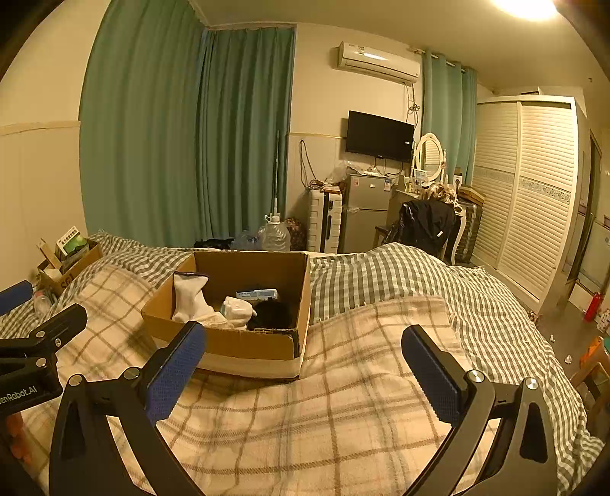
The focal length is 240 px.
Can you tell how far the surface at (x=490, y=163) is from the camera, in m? 1.864 metres.
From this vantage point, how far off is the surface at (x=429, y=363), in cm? 7.6 centimetres.
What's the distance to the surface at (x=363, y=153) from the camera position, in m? 2.112 metres.
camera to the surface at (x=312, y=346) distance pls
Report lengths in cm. 34.2 centimetres.
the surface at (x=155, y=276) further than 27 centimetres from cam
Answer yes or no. Yes.
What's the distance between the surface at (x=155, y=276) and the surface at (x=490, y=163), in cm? 299.6 centimetres.
